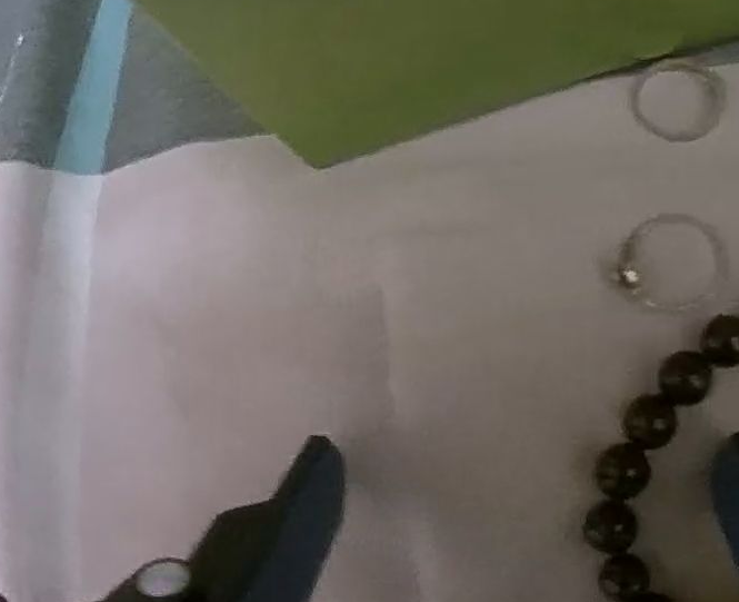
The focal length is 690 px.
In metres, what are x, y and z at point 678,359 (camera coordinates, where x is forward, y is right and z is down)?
(0.110, 0.053, 0.011)

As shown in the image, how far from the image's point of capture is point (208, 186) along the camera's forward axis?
157 mm

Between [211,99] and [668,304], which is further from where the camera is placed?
[211,99]

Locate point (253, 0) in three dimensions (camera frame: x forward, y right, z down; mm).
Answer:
(93, -19, -43)

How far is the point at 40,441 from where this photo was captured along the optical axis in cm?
15.4

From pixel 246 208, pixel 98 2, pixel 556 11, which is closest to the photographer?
pixel 556 11

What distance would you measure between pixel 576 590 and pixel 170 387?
9.5 centimetres

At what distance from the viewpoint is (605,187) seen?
4.87 inches

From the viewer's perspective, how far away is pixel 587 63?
123mm

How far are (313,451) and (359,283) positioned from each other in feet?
0.12

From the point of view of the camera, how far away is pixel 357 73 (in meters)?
0.12

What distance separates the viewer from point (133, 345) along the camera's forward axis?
0.508ft

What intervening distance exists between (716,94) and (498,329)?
6.5 cm

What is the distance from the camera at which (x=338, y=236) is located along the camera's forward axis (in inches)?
5.57

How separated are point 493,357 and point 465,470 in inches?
0.85

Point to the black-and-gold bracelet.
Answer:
[636,451]

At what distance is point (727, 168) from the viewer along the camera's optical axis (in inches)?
4.56

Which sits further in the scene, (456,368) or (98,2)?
(98,2)
